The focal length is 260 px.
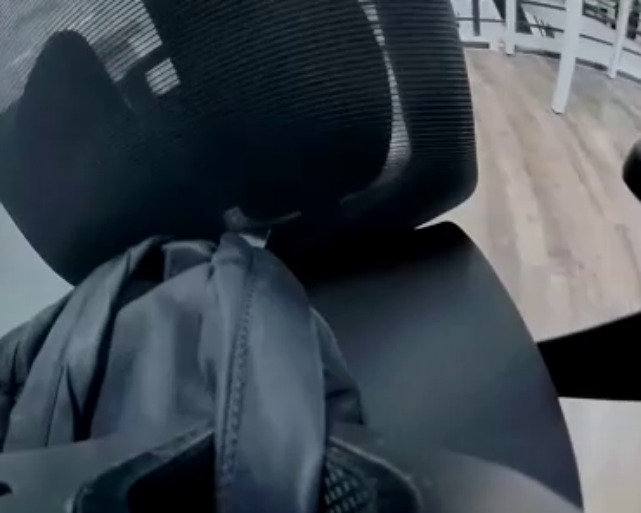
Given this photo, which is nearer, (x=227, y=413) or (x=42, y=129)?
(x=227, y=413)

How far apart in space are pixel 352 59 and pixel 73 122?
0.726ft

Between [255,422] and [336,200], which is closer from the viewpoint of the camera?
[255,422]

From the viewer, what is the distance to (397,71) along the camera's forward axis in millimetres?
166

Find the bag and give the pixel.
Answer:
(123, 352)

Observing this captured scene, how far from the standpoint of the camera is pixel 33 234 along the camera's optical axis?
179 mm

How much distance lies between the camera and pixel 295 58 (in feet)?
0.517

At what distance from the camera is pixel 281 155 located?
7.88 inches

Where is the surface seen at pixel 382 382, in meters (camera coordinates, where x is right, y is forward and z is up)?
(0.055, 0.209, -0.104)

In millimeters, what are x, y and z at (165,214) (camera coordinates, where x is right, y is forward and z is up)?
(-139, 211, 43)

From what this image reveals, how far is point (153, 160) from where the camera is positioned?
0.594 feet

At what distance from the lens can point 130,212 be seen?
0.660ft

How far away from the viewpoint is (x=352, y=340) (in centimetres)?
23.9

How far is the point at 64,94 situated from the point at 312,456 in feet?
0.949

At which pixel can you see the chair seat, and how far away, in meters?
(453, 352), 0.214 meters

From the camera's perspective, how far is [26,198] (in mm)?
160

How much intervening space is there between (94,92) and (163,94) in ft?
0.199

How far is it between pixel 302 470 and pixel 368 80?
0.220 m
